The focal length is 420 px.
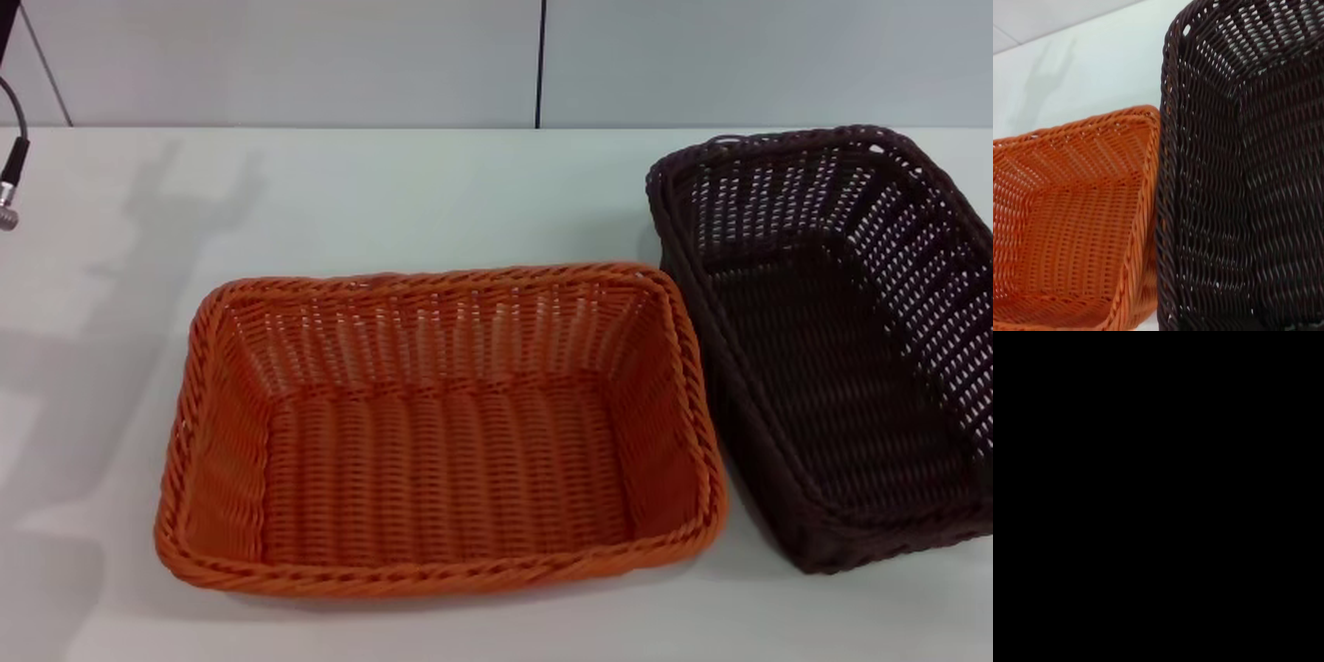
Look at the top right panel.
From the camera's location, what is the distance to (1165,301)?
26.6 cm

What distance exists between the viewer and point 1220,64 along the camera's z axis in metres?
0.387

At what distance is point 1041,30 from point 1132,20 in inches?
8.14

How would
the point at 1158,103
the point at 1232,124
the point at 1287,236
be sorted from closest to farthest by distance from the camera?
the point at 1287,236 → the point at 1232,124 → the point at 1158,103

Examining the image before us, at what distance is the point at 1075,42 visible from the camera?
667 mm

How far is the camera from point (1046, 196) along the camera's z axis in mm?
529

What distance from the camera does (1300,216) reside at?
1.047ft

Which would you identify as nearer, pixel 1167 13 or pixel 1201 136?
pixel 1201 136

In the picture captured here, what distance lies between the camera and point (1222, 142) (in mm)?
364

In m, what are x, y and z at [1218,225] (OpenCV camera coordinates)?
(0.046, 0.046, 0.321)

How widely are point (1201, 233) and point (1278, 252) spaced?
0.066 m

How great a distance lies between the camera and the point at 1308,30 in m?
0.359

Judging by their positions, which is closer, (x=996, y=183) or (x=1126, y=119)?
(x=1126, y=119)

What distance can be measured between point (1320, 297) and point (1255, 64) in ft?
0.701

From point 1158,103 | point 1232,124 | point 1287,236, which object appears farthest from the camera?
point 1158,103

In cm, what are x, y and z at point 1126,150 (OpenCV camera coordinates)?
(-3.2, -1.5, 41.8)

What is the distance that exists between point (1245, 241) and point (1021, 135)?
0.280 meters

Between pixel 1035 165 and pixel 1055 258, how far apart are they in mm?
111

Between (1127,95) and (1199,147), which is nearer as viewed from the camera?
(1199,147)

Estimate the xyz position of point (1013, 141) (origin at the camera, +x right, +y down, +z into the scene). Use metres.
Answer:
(-0.164, -0.027, 0.485)

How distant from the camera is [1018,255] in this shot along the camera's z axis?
510 mm

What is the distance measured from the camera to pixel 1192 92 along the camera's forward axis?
35.5 cm

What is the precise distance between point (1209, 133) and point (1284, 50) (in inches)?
4.16
